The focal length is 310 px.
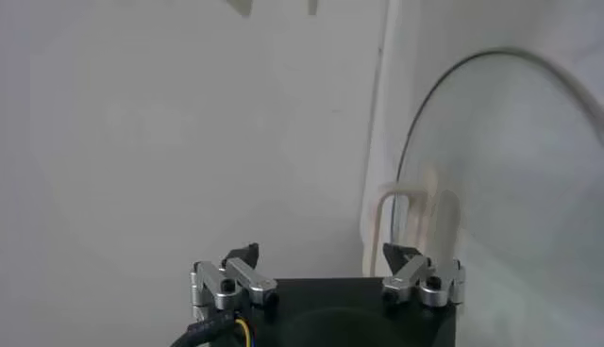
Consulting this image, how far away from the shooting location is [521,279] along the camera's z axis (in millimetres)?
175

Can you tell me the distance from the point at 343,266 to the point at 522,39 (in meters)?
0.534

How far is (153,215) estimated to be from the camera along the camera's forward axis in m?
0.605

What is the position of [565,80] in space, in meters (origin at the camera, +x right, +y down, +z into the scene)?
(0.132, -0.048, 0.155)

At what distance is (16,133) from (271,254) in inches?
20.43

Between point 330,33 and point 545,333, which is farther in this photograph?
point 330,33

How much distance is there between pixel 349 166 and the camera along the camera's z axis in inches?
23.07

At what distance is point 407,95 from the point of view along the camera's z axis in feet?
1.265

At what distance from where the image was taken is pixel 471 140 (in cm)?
23.4

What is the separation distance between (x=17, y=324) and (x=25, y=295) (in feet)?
0.265

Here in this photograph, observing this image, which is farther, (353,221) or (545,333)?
(353,221)

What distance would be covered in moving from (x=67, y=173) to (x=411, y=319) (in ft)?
2.180

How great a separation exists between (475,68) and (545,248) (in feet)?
0.468

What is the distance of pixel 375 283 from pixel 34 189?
27.26 inches

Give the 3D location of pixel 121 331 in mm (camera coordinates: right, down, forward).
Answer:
(-406, 342, 677)

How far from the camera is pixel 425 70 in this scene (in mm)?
333

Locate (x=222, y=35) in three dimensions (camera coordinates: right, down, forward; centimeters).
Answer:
(-13.9, -23.6, 51.7)

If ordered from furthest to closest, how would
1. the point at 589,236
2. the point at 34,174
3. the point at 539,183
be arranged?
1. the point at 34,174
2. the point at 539,183
3. the point at 589,236

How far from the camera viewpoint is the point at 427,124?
0.314 m

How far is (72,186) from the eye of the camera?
0.584 m

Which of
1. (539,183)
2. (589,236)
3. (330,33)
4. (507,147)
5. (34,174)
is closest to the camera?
(589,236)

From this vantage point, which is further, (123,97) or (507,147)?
(123,97)

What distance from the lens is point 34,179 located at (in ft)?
1.895
